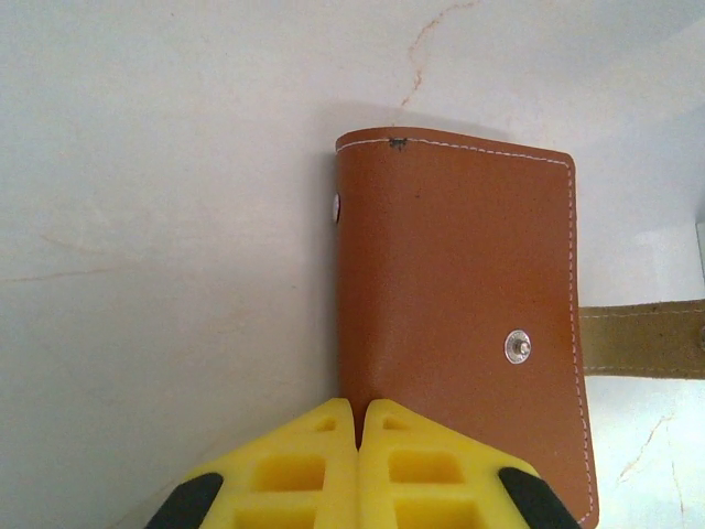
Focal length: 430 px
Query: Depth estimate for the tan strap at column 644, row 341, please.
Result: 11.2 cm
Query: Depth estimate for the small round metal snap at column 518, row 347, please.
Result: 11.0 cm
Query: Depth estimate for the card holder at column 463, row 332, please.
Result: 10.2 cm
Query: Depth estimate for the spot at column 316, row 152, please.
Result: 10.2 cm
Query: Depth estimate for the spot at column 411, row 226, please.
Result: 9.6 cm
Query: Depth estimate for the spot at column 234, row 177, please.
Result: 9.2 cm
Query: depth from camera for the spot at column 517, row 171
Result: 11.3 cm
